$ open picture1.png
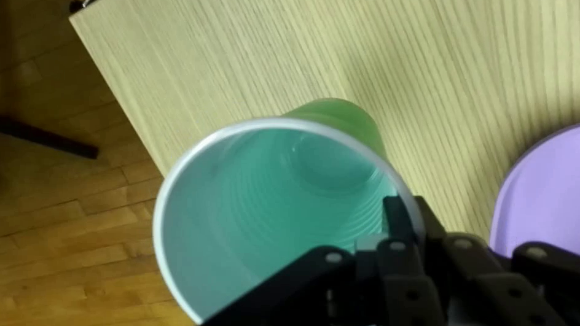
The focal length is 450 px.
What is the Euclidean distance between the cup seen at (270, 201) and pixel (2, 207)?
about 1590 millimeters
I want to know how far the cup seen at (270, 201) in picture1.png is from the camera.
about 223 millimeters
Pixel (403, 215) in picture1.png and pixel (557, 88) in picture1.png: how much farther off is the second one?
about 127 millimeters
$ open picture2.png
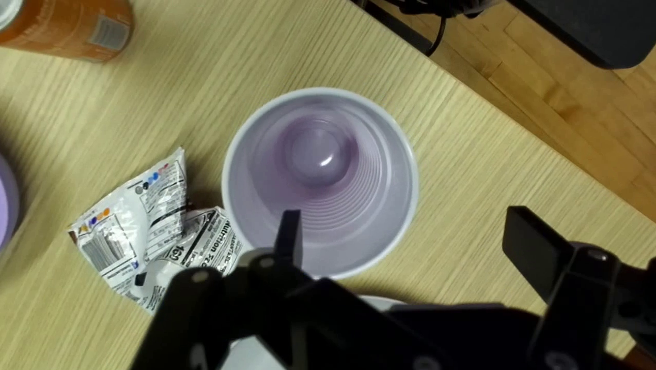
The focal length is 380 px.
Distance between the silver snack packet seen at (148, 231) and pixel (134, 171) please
about 57 millimeters
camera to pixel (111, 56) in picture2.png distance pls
about 261 millimeters
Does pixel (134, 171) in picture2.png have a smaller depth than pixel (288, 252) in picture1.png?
no
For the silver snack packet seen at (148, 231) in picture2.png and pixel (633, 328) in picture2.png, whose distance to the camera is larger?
the silver snack packet seen at (148, 231) in picture2.png
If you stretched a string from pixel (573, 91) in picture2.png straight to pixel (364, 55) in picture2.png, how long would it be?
about 943 millimeters
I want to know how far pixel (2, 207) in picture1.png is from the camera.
about 1519 millimeters
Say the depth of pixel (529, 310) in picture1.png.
about 87 millimeters
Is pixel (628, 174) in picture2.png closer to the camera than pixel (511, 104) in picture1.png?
no
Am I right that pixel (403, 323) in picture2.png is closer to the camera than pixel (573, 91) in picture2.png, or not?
yes
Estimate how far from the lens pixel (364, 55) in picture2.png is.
about 277 millimeters
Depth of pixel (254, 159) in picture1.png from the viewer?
about 217 millimeters
